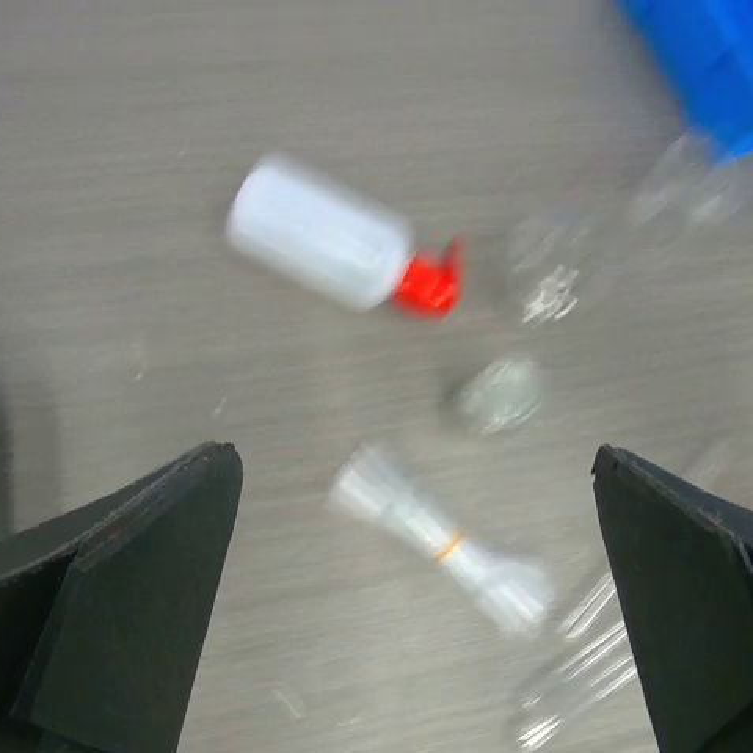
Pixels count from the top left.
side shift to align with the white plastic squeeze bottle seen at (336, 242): left 52 mm
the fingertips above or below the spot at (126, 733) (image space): above
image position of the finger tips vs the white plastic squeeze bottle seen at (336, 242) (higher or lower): lower
